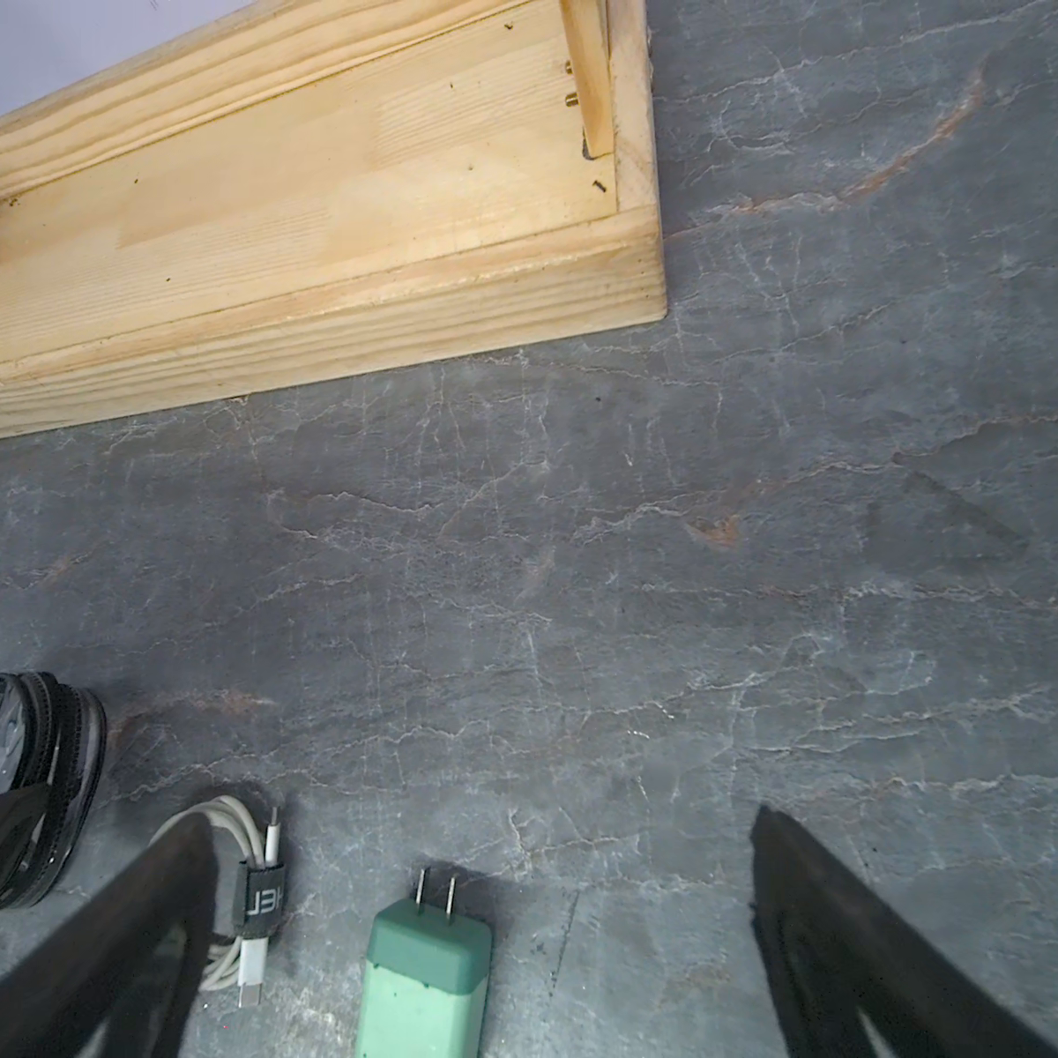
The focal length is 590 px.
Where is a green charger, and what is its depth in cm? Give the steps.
Pixel: (430, 949)
Edges: (366, 961), (489, 976)
Size in the image = √((489 - 366)² + (976 - 961)²) = 124 px
Real size ≈ 4.5 cm
Distance from the camera = focal length × real size / size in the image = 590 × 4.5 / 124 = 21.4 cm
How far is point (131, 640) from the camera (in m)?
0.334
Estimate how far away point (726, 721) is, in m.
0.224
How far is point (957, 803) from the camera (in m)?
0.195
